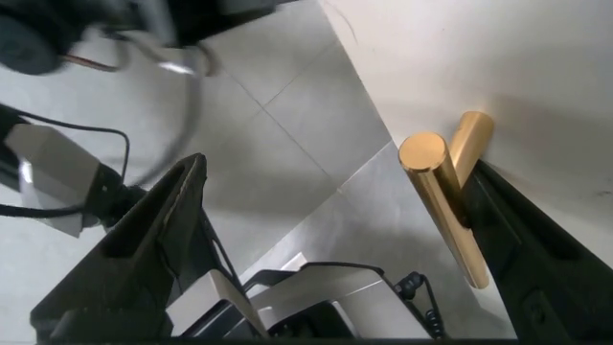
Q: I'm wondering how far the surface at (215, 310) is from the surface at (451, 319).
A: 52.3 cm
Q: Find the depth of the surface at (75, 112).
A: 54.6 cm
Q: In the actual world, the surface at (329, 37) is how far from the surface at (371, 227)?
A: 49.1 cm
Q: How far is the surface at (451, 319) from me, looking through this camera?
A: 65.7 cm
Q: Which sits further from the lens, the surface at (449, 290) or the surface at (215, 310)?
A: the surface at (449, 290)
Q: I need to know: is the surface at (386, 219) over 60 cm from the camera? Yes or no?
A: yes
